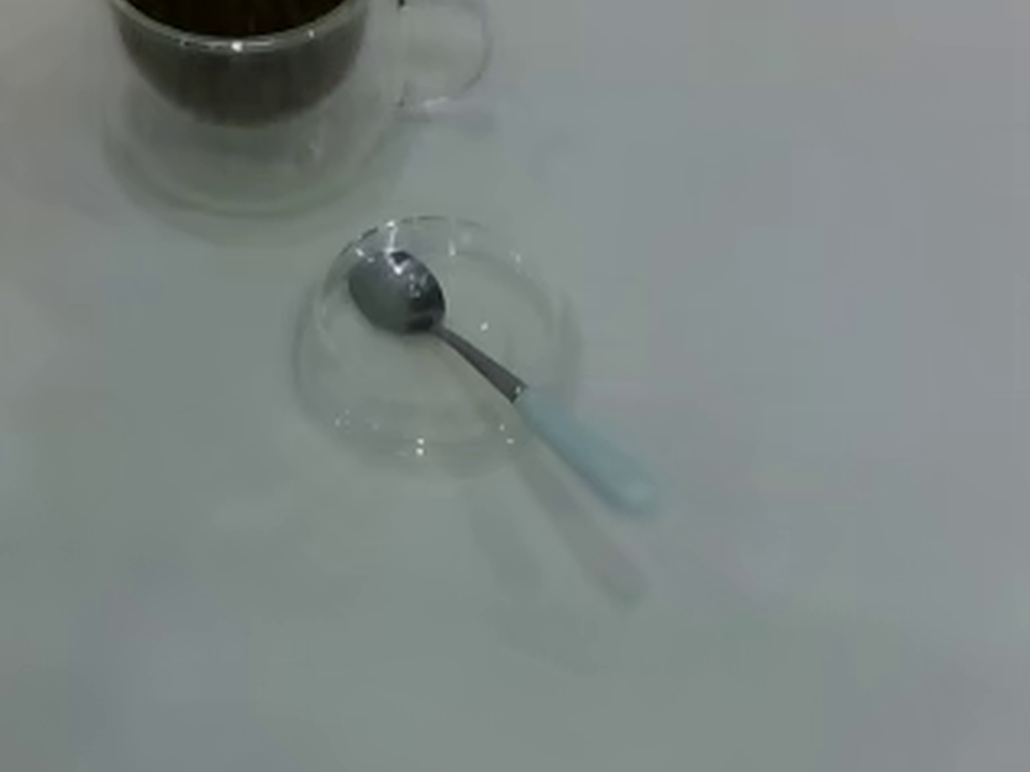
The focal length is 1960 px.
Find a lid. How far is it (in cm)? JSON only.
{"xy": [401, 395], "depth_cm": 58.1}
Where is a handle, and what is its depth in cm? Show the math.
Pixel: (595, 460)
Edge pixels: (523, 390), (654, 510)
Span in the image = √((654 − 523)² + (510 − 390)²) = 178 px
Real span ≈ 5.4 cm
Distance = focal length × real span ÷ span in the image = 1960 × 5.4 ÷ 178 = 59.5 cm
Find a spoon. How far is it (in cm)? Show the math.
Pixel: (395, 289)
Edge pixels: (360, 264), (656, 488)
Span in the image = √((656 − 360)² + (488 − 264)²) = 371 px
Real span ≈ 11.6 cm
Distance = focal length × real span ÷ span in the image = 1960 × 11.6 ÷ 371 = 61.3 cm
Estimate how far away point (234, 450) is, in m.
0.570
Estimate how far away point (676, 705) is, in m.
0.528
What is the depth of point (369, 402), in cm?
58.0
